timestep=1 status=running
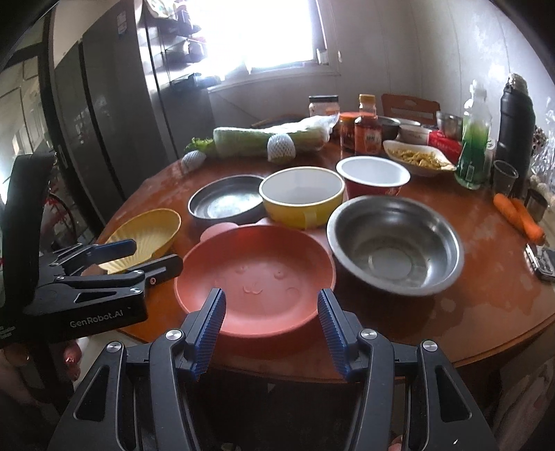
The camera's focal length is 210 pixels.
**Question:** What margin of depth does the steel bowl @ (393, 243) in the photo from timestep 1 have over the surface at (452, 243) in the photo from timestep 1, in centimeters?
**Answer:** 6.3

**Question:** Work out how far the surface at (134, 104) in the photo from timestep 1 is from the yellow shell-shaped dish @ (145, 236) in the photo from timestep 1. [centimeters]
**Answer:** 89.9

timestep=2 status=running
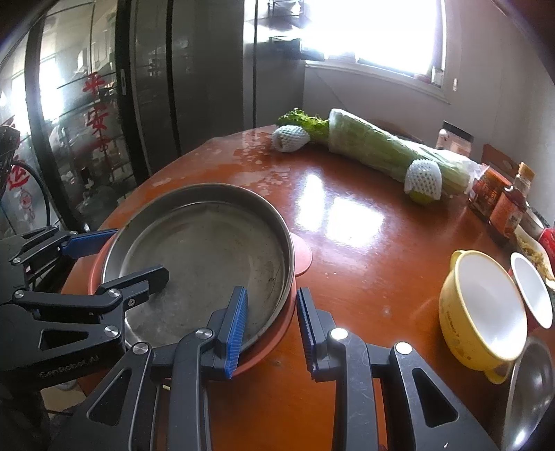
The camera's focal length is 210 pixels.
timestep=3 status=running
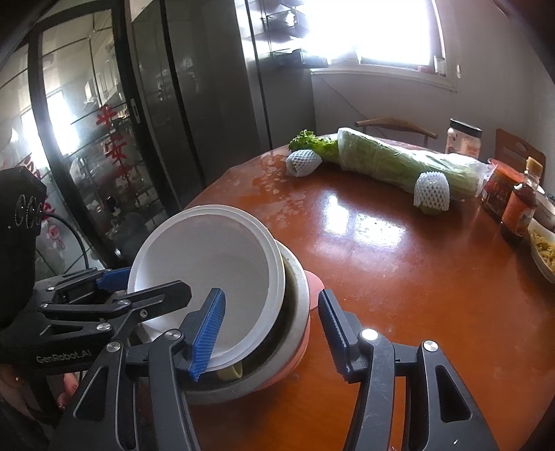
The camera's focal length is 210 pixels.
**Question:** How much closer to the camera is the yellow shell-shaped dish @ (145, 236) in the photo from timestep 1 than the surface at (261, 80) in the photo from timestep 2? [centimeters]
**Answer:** 44.0

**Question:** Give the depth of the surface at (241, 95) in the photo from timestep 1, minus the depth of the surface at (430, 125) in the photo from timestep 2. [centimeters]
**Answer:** 35.0

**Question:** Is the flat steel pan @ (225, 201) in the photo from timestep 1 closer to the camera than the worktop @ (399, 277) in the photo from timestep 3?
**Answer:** no

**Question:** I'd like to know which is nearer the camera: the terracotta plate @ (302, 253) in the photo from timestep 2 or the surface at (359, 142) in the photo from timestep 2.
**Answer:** terracotta plate @ (302, 253) in the photo from timestep 2

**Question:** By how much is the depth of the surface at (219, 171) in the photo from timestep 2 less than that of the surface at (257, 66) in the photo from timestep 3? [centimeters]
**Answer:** 35.7

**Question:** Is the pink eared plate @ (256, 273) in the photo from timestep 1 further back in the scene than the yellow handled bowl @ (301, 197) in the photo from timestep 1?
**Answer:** no

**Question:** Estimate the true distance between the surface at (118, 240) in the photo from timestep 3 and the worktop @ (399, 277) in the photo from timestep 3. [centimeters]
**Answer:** 147.0

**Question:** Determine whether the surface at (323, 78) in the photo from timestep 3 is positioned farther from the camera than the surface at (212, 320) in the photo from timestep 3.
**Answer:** yes

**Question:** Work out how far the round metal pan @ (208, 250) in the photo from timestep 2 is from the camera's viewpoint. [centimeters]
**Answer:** 15.5

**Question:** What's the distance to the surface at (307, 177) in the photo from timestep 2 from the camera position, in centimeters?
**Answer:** 30.7

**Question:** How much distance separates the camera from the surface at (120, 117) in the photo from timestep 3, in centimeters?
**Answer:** 102.3

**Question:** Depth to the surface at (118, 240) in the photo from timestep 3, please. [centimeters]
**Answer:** 112.5

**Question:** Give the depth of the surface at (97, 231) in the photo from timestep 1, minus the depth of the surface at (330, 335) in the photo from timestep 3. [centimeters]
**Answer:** 128.1

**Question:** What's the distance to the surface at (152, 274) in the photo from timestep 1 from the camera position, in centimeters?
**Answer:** 13.3

